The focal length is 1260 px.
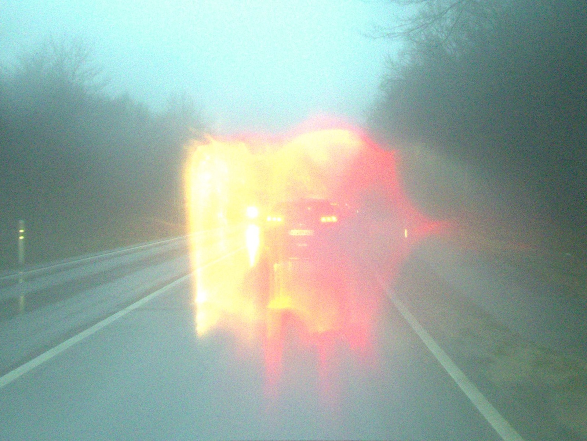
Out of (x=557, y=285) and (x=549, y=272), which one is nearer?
(x=557, y=285)

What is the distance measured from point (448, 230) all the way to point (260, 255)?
651 cm

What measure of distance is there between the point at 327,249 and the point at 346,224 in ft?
1.97

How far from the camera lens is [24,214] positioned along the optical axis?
1186 inches

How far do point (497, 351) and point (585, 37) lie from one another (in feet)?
91.9

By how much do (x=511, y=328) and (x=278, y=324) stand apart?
32.7ft

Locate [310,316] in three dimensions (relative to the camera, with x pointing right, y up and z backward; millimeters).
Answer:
(344, -1861, -24643)

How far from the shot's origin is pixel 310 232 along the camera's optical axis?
24.6 m

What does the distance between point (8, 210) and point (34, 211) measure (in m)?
0.61

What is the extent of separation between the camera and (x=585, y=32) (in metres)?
39.3

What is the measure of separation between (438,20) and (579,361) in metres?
21.5

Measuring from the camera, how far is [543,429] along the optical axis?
8.02 meters

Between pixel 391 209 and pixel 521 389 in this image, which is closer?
pixel 521 389

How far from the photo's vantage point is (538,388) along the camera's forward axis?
10867mm

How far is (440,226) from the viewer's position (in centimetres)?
2950

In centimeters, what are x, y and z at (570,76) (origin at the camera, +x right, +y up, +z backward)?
(1044, 537, -4733)

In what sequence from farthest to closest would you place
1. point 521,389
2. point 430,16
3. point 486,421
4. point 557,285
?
point 430,16, point 557,285, point 521,389, point 486,421

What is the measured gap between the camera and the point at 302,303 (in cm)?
2465

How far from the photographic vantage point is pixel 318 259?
24.7m

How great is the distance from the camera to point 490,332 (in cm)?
1429

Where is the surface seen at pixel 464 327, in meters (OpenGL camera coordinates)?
(2.13, -1.32, -15.67)

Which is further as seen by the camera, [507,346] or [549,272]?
[549,272]

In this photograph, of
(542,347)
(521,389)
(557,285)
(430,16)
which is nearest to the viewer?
(521,389)
